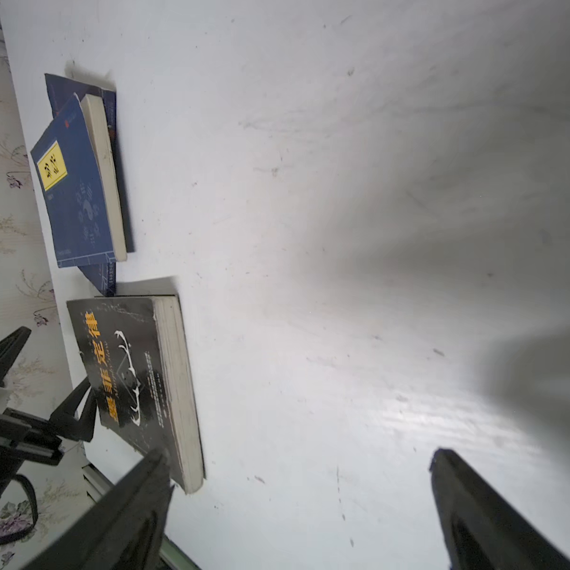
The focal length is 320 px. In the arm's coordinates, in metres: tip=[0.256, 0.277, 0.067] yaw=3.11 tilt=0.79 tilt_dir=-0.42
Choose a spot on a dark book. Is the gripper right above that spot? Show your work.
Dark book: at (71, 153)
Spot straight below the gripper: (387, 388)
Gap right in the picture ≈ -0.313 m
Gap up in the picture ≈ 0.121 m
Picture right, in the arm's axes = (cos(yaw), sin(yaw)) = (cos(3.11), sin(3.11)) = (-1.000, 0.032)
Picture up, in the arm's axes = (-sin(yaw), cos(yaw)) = (-0.032, -1.000)
Move = gap right · picture right + gap up · picture up = -0.313 · (-1.000, 0.032) + 0.121 · (-0.032, -1.000) = (0.309, -0.131) m
New position = tip + move = (0.256, 0.277) + (0.309, -0.131) = (0.565, 0.146) m
Distance to move = √(0.309² + (-0.131)²) = 0.336 m
Lined up (within 0.02 m)? 0.336 ≥ 0.02, so no
